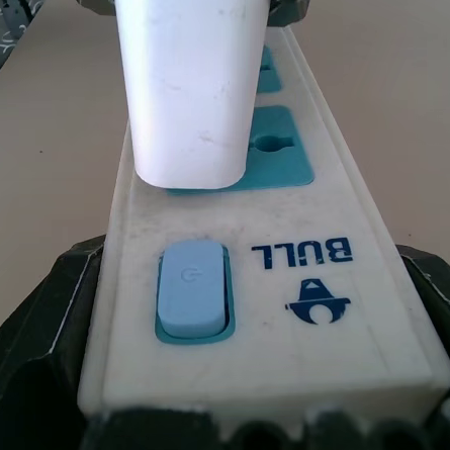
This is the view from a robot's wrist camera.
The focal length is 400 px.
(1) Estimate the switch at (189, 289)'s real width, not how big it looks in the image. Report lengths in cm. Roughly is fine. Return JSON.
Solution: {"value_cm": 1}
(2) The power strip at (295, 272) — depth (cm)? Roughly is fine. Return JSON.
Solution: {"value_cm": 7}
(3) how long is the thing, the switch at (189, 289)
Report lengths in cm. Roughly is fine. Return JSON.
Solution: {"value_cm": 2}
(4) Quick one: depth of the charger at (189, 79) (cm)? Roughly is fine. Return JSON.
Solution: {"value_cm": 7}
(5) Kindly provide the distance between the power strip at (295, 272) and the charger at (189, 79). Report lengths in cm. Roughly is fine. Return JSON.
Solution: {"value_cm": 4}
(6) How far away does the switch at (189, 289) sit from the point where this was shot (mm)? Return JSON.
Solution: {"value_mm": 67}
